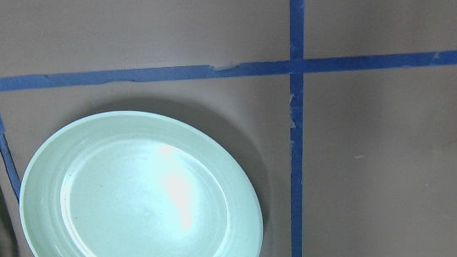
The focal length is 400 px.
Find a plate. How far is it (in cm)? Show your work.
Pixel: (130, 195)
Edges: (20, 200), (262, 229)
Size in the image = √((262 - 20)² + (229 - 200)²) = 244 px
True size ≈ 19.4 cm
Distance = focal length × true size / size in the image = 400 × 19.4 / 244 = 31.8 cm
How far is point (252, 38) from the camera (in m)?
0.280
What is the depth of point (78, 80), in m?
0.296
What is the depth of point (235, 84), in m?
0.294
